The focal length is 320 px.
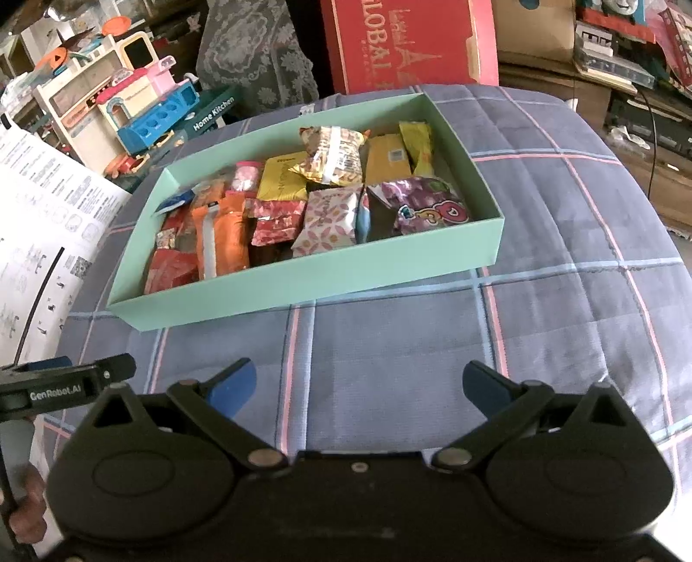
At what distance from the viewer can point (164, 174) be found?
38.4 cm

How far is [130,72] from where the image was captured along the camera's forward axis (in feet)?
2.012

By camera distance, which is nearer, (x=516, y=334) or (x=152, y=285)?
(x=516, y=334)

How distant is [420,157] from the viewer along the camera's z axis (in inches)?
12.17

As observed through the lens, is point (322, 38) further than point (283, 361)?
Yes

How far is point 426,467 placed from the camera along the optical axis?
2.05 inches

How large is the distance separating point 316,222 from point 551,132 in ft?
1.176

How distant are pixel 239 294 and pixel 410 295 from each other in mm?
145

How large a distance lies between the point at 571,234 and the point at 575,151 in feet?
0.547

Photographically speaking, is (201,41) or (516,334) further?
(201,41)

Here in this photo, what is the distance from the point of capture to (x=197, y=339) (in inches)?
11.06

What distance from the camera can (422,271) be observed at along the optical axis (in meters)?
0.261

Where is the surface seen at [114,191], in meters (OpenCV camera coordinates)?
(-0.563, -0.213, 0.559)

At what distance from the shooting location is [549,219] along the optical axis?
0.275 metres

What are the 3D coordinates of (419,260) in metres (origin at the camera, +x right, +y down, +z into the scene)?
(0.048, -0.018, 0.249)

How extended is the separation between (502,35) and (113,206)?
94.3 centimetres

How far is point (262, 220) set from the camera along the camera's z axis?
290 mm
